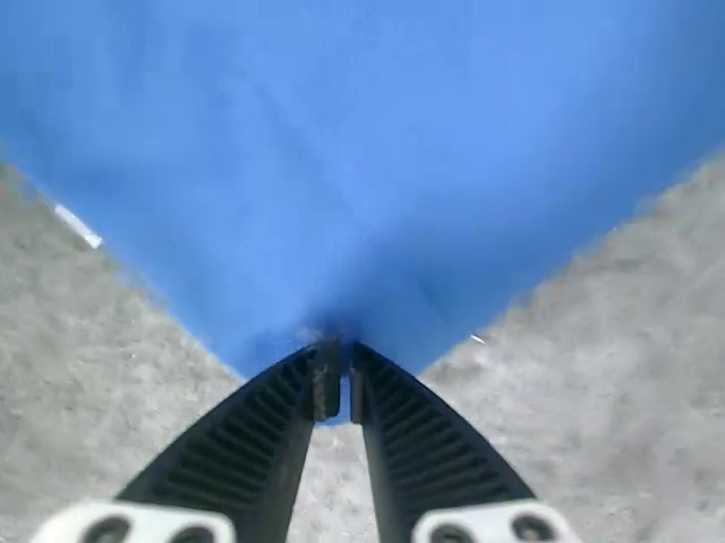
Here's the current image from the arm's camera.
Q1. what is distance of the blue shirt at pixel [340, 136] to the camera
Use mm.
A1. 124 mm

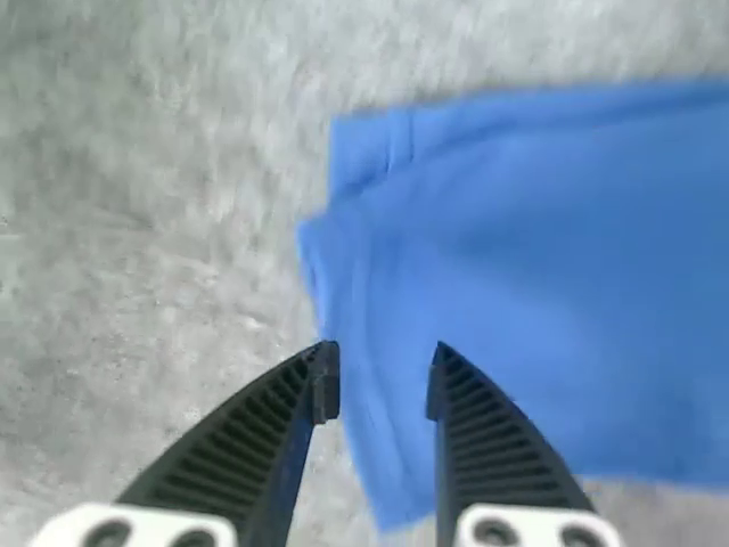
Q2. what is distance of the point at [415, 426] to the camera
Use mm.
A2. 219 mm

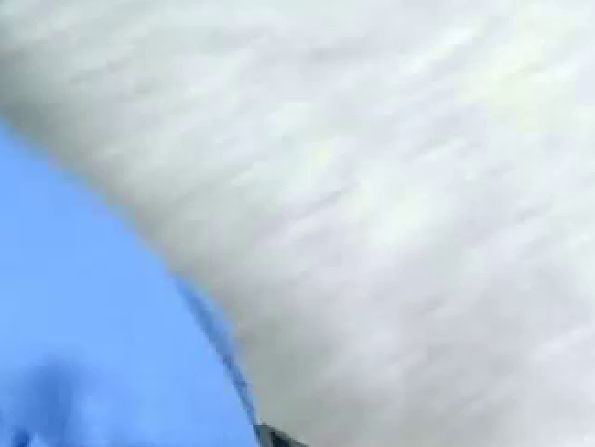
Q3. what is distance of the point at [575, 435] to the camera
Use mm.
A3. 264 mm

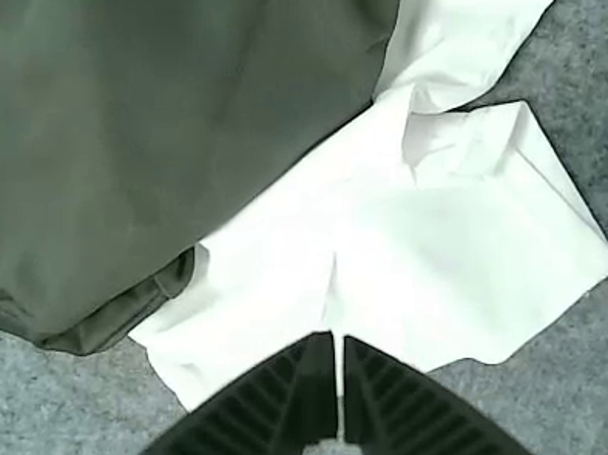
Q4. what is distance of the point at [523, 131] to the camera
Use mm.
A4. 243 mm

